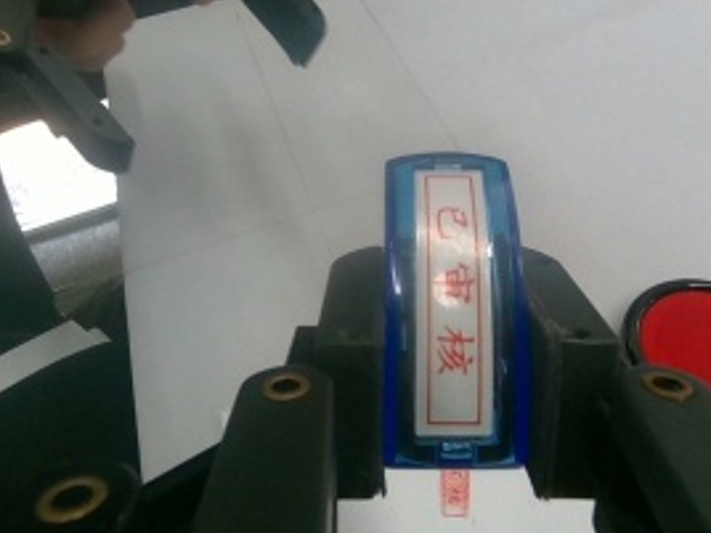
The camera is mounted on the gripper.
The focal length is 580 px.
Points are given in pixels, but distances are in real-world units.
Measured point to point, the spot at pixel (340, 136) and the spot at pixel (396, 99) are 4.7 cm apart.
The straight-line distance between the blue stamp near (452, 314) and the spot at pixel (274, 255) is 22.7 cm.
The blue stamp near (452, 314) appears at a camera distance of 8.8 cm.
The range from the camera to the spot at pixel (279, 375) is 7.3 cm.
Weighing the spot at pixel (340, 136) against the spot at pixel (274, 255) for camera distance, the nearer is the spot at pixel (274, 255).
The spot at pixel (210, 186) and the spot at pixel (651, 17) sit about 31.7 cm from each other.
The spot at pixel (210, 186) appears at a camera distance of 34.5 cm.
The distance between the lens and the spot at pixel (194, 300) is 29.8 cm.
